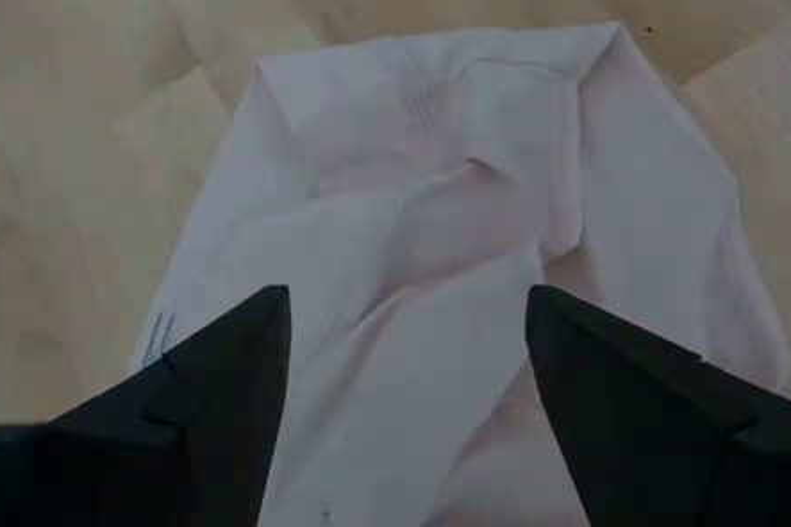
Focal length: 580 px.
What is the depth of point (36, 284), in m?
0.208
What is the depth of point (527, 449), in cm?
15.6
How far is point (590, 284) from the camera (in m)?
0.167
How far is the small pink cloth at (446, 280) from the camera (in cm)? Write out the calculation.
Physical size ≈ 17.9 cm
Opposite edges: (158, 295), (751, 265)
Size in pixels = √((751 - 158)² + (295 - 265)²) = 594 px
Distance = focal length · physical size / size in pixels = 580 · 17.9 / 594 = 17.5 cm
